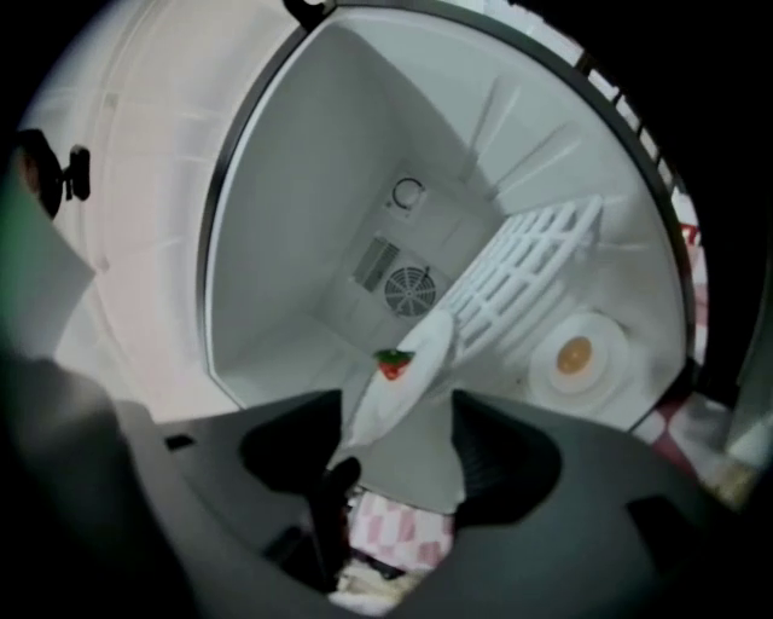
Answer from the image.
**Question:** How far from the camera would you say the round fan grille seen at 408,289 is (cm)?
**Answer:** 27.8

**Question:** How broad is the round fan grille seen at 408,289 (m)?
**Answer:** 0.082

